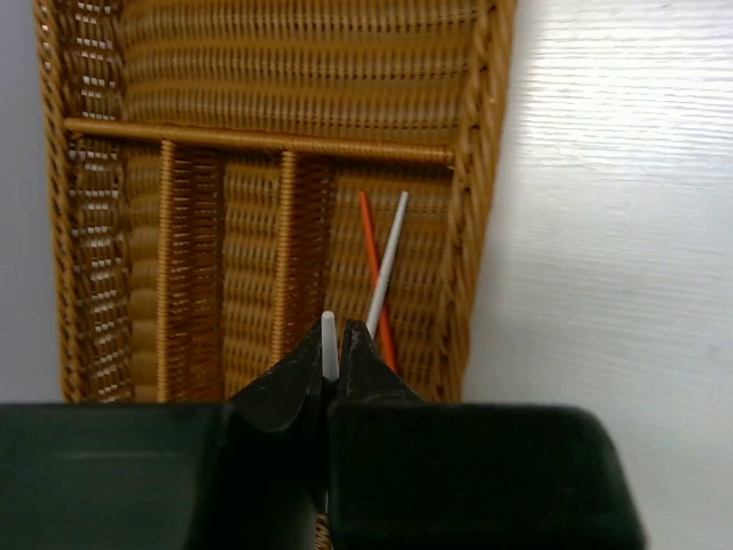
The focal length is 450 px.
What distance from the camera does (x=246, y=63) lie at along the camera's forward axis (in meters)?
0.29

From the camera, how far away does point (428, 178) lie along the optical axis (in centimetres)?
25.9

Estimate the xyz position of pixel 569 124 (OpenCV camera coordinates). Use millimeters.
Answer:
(110, -81, 232)

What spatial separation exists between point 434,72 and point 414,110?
0.02 meters

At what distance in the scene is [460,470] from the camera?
3.1 centimetres

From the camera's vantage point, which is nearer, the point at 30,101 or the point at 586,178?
the point at 586,178

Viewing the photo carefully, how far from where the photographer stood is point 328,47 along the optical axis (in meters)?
0.27

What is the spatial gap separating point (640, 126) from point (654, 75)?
0.078 feet

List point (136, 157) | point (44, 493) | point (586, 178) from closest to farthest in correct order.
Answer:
point (44, 493)
point (586, 178)
point (136, 157)

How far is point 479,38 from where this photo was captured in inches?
7.32

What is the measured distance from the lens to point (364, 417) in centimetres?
3.6

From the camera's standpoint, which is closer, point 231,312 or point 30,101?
point 231,312

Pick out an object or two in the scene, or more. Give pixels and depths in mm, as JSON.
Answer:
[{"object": "white chopstick", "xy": [329, 334], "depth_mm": 126}, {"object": "red chopstick", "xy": [372, 264], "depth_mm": 274}]

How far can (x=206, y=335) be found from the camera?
32.6 cm

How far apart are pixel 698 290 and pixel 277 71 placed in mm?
267

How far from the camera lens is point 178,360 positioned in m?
0.31

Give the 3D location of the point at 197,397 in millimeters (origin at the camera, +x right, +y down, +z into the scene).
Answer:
(-118, 86, 330)

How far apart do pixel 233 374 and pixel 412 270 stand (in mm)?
168
